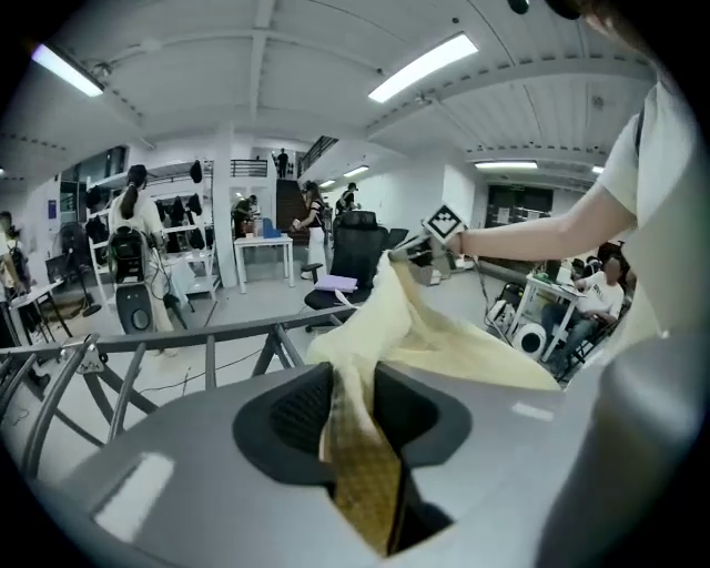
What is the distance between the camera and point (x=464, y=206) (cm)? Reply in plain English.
The distance between the lens and point (x=464, y=206) is 327.4 cm.
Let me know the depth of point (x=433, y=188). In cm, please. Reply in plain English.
From the viewpoint of this photo, point (x=433, y=188) is 295.1 cm away.
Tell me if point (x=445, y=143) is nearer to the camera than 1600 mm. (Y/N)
N
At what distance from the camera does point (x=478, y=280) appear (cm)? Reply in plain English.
Point (x=478, y=280) is at a depth of 348.3 cm.
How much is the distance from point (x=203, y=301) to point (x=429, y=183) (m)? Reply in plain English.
Measured in 3D, the distance from point (x=203, y=301) to point (x=429, y=183) is 4.492 m.
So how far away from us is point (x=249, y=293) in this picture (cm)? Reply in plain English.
Relative to the camera, point (x=249, y=293) sits at a depth of 224.3 cm.
